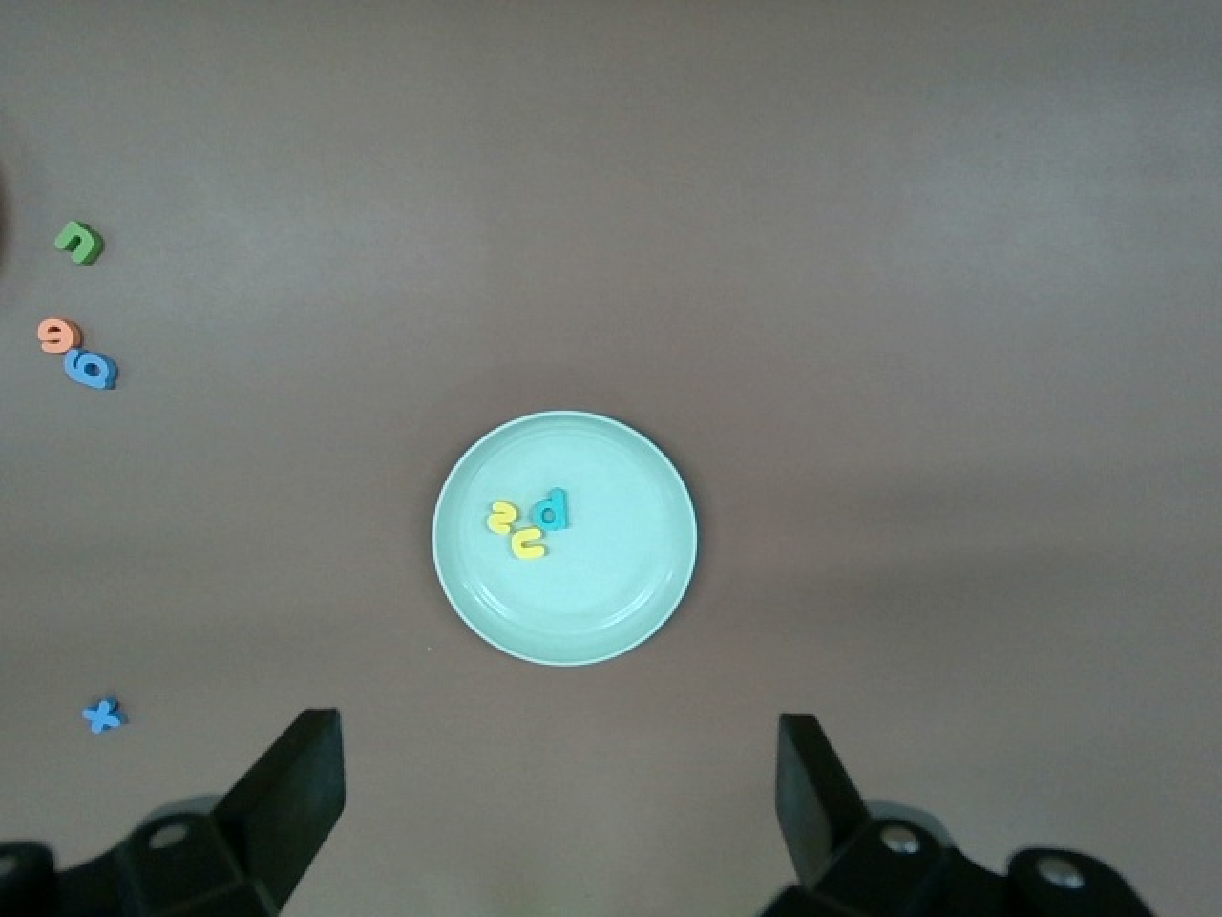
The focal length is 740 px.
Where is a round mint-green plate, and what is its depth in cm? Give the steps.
Pixel: (583, 602)
Edge pixels: (432, 538), (695, 538)
Apparent size = 695 - 432 = 263 px
Actual size ≈ 19.9 cm
Distance = focal length × actual size / apparent size = 740 × 19.9 / 263 = 56.0 cm
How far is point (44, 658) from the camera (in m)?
0.595
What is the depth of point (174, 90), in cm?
52.0
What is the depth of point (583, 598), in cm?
58.5
